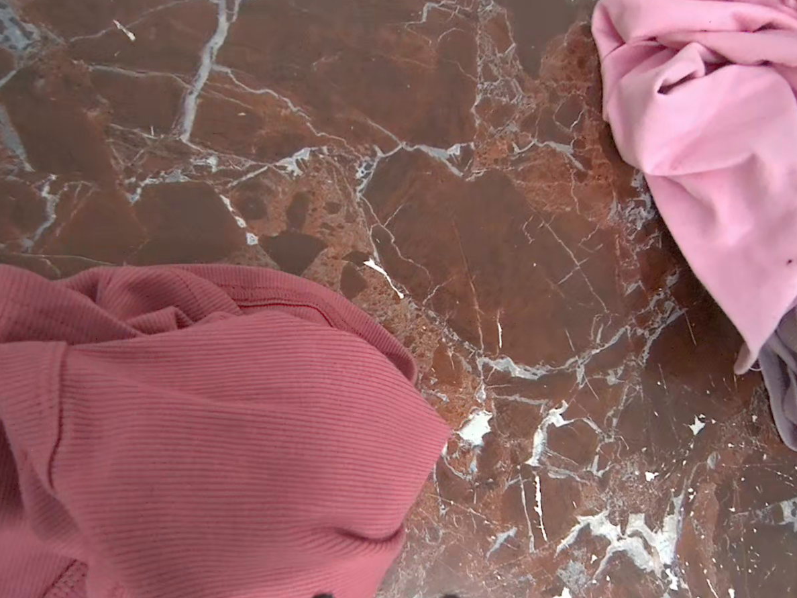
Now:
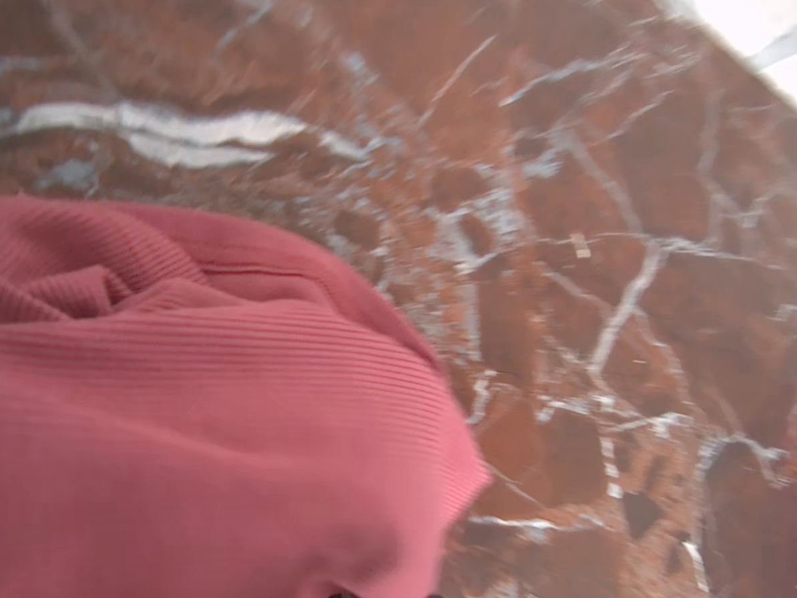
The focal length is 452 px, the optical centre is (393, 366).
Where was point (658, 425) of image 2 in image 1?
[288, 165]
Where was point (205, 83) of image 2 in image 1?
out of view
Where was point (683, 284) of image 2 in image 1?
[275, 25]
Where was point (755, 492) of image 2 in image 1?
[443, 192]
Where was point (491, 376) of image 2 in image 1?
[53, 180]
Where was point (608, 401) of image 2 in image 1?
[213, 161]
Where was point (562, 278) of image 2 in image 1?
[112, 67]
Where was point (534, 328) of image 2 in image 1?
[93, 122]
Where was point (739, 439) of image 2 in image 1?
[403, 149]
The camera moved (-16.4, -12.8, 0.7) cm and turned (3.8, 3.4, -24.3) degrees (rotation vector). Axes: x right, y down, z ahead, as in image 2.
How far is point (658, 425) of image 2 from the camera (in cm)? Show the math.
Same point in image 1: (288, 165)
Lens distortion: small, but non-square pixels can throw off triangulation
Depth ≈ 23.4 cm
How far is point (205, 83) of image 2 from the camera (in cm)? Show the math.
Same point in image 1: out of view, so can't triangulate
Depth ≈ 15.8 cm
